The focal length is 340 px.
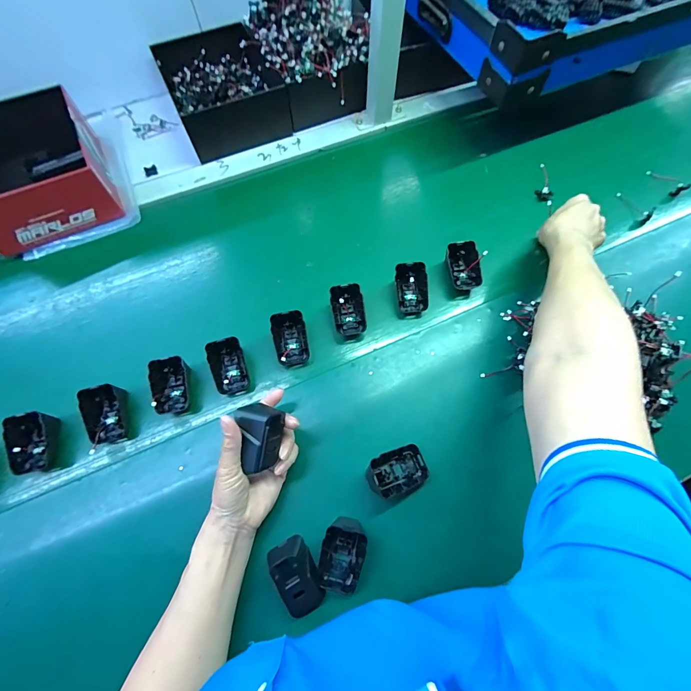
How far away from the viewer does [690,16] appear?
513 mm

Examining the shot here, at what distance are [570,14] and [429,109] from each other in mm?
271

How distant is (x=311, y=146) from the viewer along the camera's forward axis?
2.056ft

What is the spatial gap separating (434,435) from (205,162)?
604 millimetres

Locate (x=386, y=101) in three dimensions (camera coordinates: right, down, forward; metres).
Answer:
(0.073, -0.439, 0.603)

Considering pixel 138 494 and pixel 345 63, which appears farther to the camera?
pixel 345 63

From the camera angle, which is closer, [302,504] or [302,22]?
[302,504]

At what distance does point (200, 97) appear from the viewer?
0.652 meters

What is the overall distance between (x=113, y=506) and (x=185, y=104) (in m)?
0.703

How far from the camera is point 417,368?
1.490 ft

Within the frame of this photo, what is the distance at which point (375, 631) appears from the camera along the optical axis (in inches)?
9.34

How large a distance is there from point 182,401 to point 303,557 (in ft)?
0.791

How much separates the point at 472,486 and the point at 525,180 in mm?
518

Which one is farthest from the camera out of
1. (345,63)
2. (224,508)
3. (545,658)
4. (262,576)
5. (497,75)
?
(345,63)

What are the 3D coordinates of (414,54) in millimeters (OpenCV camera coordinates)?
(154, -652, 753)

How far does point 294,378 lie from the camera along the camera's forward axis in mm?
455

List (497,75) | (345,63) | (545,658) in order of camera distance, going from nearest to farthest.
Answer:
1. (545,658)
2. (497,75)
3. (345,63)

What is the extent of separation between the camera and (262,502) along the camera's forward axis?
357mm

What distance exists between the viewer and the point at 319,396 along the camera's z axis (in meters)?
0.444

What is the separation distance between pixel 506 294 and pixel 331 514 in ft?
1.254

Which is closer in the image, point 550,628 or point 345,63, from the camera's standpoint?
point 550,628

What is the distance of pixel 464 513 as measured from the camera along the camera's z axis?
1.256 feet

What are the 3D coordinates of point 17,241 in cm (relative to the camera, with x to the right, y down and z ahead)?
(-50.1, -15.8, 51.2)
